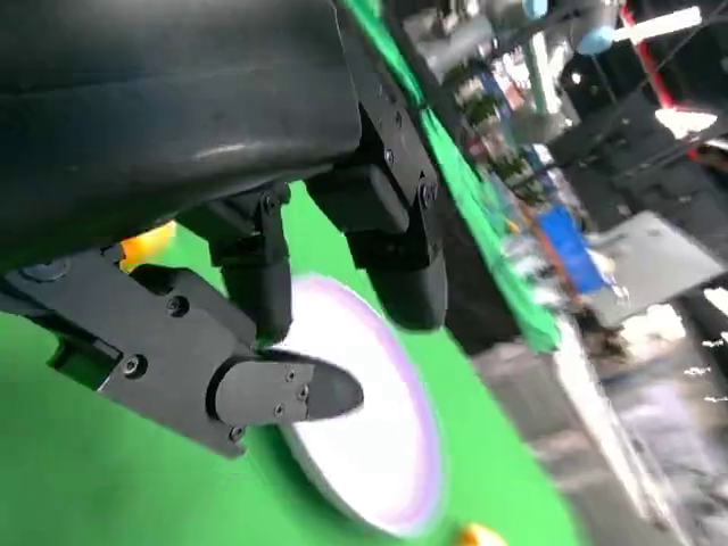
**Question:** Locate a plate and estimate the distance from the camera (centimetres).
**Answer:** column 375, row 432, 34.4 centimetres

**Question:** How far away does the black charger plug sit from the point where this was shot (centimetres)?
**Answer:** No black charger plug in this image.

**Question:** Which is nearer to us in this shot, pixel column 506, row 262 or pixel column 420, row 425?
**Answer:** Pixel column 420, row 425.

